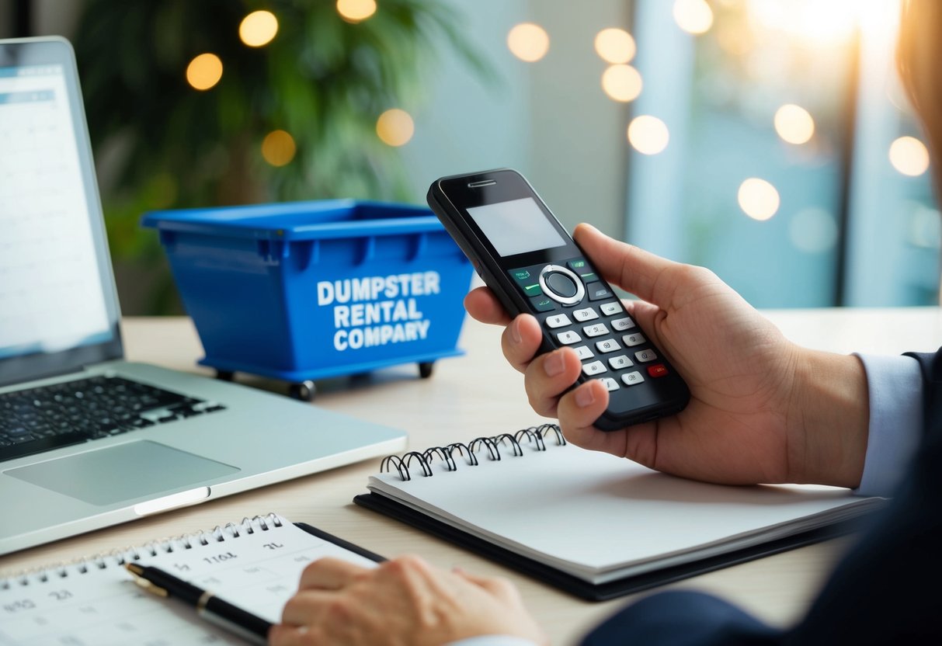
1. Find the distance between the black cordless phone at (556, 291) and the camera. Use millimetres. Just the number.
708
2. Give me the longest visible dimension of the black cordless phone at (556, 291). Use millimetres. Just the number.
145
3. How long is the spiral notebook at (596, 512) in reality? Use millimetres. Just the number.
203
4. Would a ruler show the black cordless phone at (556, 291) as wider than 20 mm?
yes
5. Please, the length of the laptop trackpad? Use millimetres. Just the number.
100
